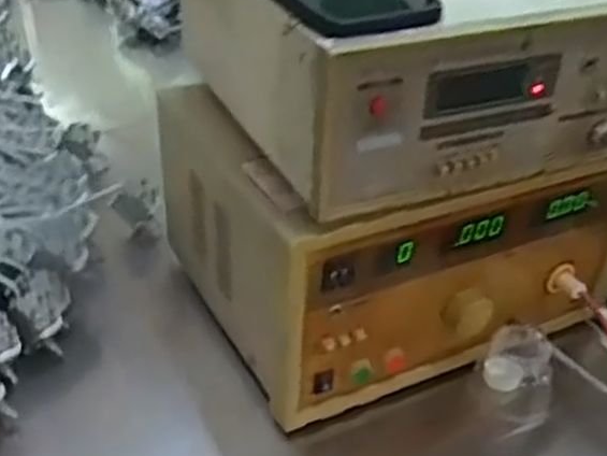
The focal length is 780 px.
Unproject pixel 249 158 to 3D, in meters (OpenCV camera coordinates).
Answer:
(-0.038, -0.049, 0.556)

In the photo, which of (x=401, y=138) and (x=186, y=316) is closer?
(x=401, y=138)

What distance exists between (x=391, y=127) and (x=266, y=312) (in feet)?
0.541

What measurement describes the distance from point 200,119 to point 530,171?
0.248m

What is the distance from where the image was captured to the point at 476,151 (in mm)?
499

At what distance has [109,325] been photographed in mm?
673

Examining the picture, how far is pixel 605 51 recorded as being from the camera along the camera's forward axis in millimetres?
503

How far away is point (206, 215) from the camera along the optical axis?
607 millimetres

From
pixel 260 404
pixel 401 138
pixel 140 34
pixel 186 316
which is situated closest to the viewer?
pixel 401 138

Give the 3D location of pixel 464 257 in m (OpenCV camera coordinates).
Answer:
(0.118, 0.022, 0.572)

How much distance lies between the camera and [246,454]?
1.843 feet

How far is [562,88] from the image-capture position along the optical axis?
50.4 centimetres

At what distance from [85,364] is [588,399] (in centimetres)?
39.8

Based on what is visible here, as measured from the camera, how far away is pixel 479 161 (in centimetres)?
50.4

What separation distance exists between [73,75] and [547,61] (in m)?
1.084

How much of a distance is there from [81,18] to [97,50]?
0.058 m

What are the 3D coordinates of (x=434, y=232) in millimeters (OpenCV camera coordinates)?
(91, 4, 539)

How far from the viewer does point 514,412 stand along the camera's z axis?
0.616 m

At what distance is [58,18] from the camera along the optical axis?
4.523ft

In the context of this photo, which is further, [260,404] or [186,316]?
[186,316]

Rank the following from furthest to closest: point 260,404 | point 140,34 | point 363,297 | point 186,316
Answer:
point 140,34, point 186,316, point 260,404, point 363,297

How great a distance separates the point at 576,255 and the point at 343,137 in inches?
12.22

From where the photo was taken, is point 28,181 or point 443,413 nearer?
point 443,413
